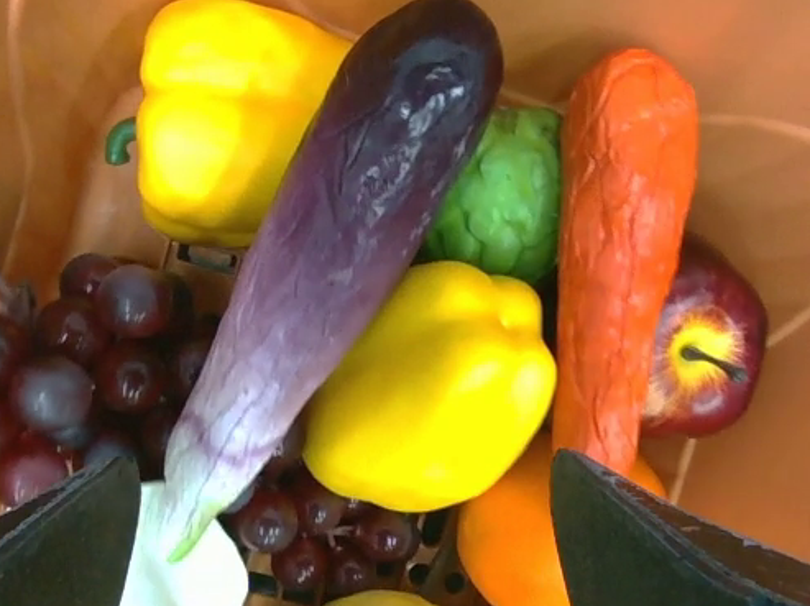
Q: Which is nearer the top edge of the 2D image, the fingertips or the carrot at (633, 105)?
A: the carrot at (633, 105)
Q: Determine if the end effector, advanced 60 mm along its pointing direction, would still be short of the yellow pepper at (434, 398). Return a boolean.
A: false
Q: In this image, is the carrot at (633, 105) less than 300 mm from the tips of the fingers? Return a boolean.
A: true
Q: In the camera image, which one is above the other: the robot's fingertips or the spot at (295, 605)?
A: the robot's fingertips
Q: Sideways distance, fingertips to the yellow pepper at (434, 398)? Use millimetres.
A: 26 mm right
